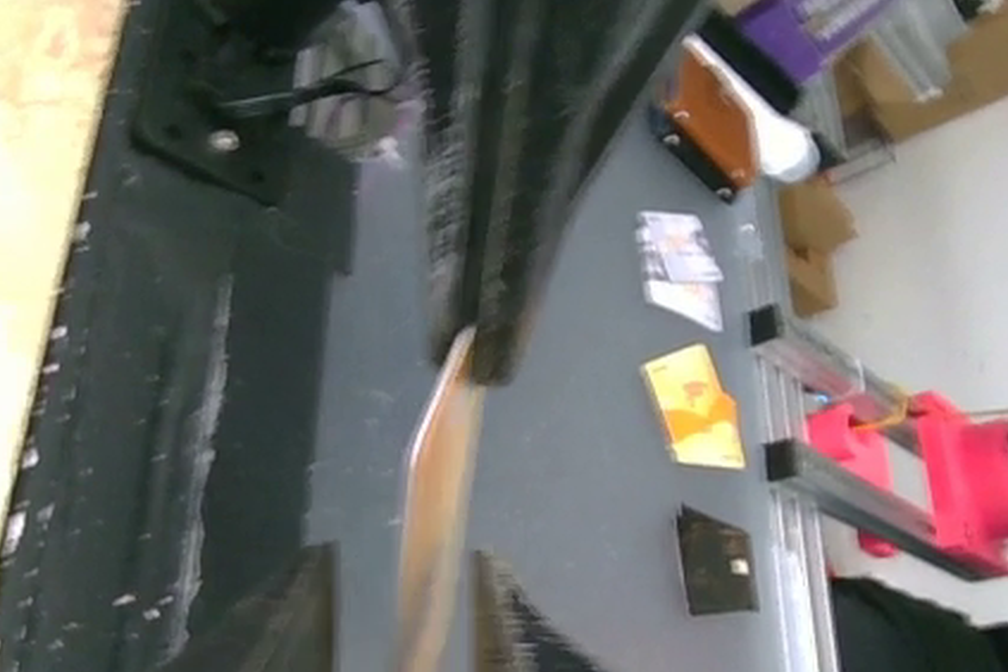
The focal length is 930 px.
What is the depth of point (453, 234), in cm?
12.3
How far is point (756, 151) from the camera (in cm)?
75.0
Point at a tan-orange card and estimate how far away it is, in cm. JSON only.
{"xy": [699, 411], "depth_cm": 62.8}
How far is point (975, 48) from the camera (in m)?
2.481
